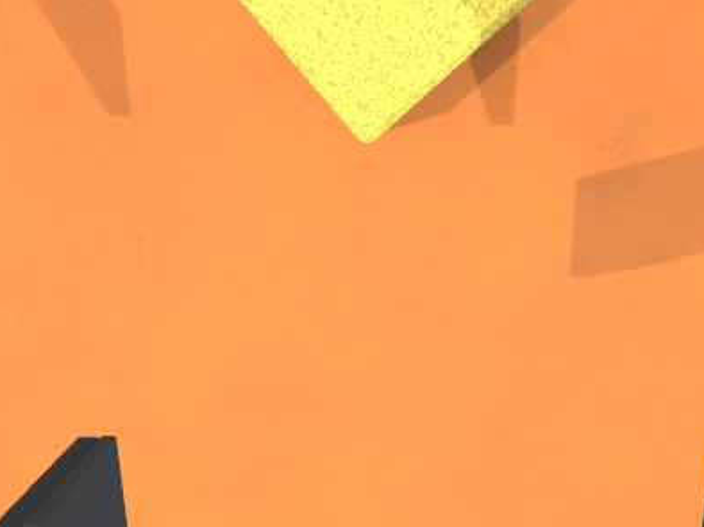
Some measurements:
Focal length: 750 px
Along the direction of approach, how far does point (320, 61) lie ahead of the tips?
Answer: About 8.0 centimeters
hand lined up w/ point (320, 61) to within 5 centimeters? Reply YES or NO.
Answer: NO
